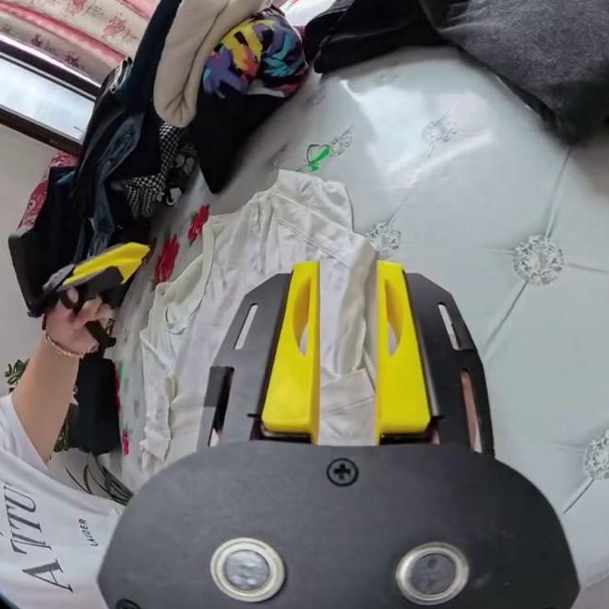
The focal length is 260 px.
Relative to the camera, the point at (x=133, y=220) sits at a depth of 0.622 meters.
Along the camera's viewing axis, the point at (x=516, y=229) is 0.138 meters out.
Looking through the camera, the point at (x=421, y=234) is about 0.187 meters away.
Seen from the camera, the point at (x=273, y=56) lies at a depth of 0.276 meters.
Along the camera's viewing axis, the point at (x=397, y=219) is 0.204 meters out.
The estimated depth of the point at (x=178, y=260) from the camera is 0.519 meters.
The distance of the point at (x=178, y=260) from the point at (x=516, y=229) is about 0.565 meters.
